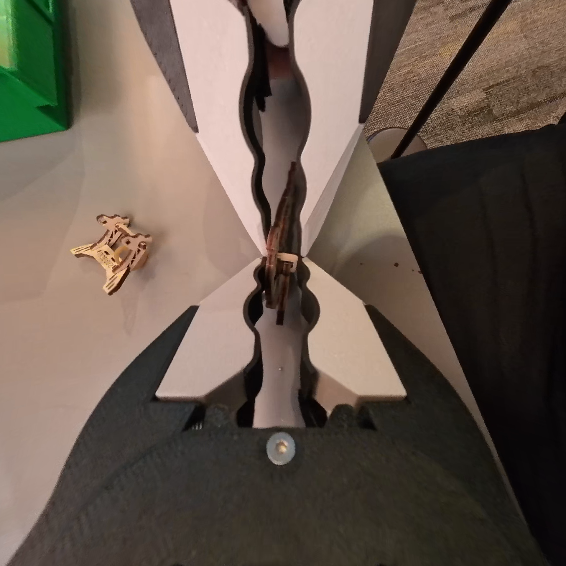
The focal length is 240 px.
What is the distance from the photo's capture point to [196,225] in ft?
0.574

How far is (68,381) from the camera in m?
0.174

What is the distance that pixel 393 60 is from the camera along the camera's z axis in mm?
875

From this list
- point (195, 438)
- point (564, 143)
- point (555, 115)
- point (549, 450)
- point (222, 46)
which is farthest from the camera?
point (555, 115)

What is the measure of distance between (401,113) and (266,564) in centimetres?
114.0

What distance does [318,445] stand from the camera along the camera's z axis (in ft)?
0.162

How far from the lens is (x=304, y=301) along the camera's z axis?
10.4 cm

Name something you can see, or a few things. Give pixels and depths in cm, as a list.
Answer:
- small assembled wooden stand [113, 254]: 16.7 cm
- green box [27, 67]: 14.3 cm
- grey table [76, 337]: 17.6 cm

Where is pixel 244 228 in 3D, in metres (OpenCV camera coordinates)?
(-0.028, -0.039, 0.172)

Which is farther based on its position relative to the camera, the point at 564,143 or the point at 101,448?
the point at 564,143

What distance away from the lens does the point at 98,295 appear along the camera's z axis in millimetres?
177

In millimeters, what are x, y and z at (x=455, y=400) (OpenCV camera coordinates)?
(45, 30, 62)

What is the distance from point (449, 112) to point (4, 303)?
1.211 m

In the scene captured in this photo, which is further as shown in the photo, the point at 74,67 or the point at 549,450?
the point at 74,67

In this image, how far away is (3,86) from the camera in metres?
0.143

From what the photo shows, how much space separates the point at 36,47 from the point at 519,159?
1.134ft

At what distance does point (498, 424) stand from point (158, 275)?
0.253m

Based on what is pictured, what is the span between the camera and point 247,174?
103 mm
